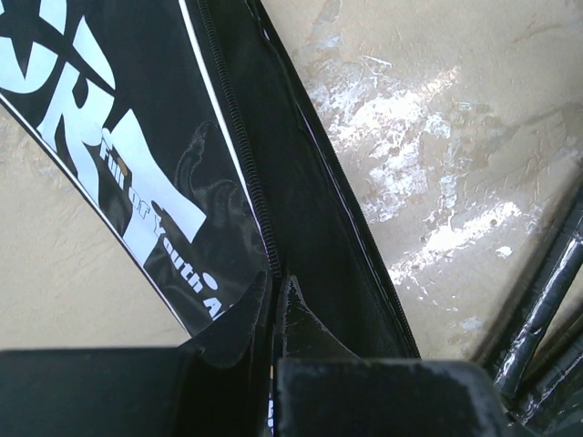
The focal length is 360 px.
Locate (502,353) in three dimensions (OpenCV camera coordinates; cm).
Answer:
(14.2, 9.2, 24.3)

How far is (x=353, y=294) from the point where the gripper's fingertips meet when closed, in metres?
0.072

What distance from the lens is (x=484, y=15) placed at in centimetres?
25.4

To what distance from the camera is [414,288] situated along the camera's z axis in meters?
0.267

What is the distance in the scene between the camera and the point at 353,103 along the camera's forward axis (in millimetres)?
264

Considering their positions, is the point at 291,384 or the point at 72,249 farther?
the point at 72,249

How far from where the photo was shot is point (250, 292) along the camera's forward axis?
0.115 meters

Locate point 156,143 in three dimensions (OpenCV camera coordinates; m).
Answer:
(-0.085, -0.047, 0.213)

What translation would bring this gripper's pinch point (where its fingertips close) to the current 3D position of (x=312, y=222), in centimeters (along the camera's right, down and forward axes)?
(1.7, -2.4, 5.1)

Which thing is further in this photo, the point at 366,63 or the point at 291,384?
the point at 366,63

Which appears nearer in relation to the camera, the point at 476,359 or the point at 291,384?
the point at 291,384

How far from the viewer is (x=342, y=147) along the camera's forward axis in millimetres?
267

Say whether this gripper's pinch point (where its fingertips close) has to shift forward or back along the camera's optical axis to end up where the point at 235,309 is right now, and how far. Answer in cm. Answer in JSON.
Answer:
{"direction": "back", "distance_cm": 4.8}

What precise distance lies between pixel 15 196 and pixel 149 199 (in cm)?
15.4

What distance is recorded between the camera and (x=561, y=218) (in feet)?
0.807

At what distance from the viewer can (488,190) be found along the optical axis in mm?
259

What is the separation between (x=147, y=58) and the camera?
7.88 inches

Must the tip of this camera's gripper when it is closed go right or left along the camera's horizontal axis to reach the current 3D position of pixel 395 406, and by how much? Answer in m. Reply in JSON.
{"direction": "right", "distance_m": 0.017}

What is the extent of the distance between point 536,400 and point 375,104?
23.8cm

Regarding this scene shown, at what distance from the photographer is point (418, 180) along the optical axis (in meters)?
0.263

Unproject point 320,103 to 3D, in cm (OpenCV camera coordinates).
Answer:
(1.7, -8.9, 26.6)

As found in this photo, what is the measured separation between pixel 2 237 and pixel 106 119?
0.529 feet

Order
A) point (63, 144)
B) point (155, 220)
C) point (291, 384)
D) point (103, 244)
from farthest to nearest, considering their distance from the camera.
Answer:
point (103, 244)
point (63, 144)
point (155, 220)
point (291, 384)

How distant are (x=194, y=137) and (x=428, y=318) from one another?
8.22 inches

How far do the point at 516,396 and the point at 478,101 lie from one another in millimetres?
213

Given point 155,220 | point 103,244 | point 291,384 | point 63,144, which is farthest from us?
point 103,244

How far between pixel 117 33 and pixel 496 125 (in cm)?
25.9
